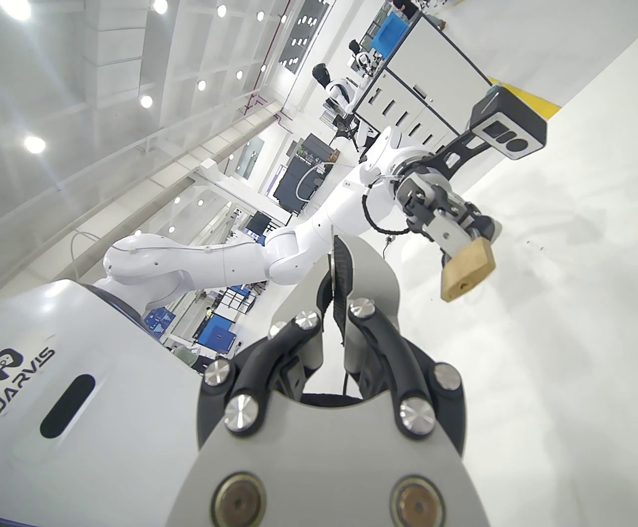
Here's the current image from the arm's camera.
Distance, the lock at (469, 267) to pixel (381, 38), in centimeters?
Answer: Approximately 284.7 cm.
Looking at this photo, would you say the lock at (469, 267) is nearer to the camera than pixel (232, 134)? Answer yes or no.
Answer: Yes.
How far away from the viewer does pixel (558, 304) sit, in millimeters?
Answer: Approximately 247 mm.
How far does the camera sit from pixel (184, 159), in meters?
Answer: Approximately 4.544 m.
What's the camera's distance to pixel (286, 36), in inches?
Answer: Approximately 195.4 in.
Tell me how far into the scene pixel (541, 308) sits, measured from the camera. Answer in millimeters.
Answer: Approximately 260 mm.
